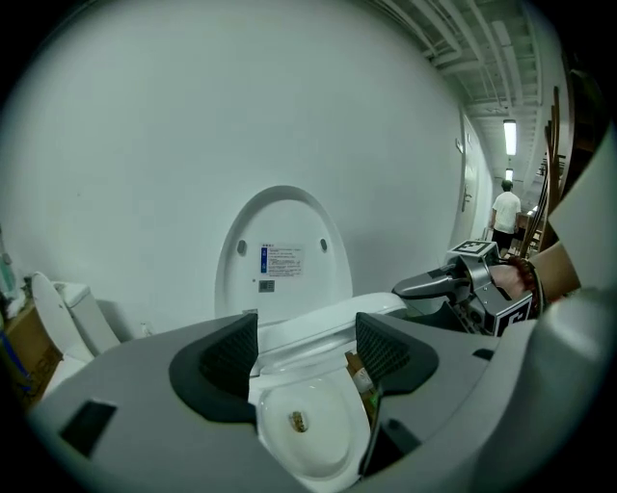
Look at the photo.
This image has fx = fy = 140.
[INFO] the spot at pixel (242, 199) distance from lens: 43.1 cm
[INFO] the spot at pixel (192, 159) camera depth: 34.1 cm
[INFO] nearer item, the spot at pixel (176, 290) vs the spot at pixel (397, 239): The spot at pixel (176, 290)
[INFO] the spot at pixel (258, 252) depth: 43.8 cm
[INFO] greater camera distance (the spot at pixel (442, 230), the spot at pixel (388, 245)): The spot at pixel (442, 230)
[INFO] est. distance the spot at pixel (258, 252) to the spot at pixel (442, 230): 156.4 cm
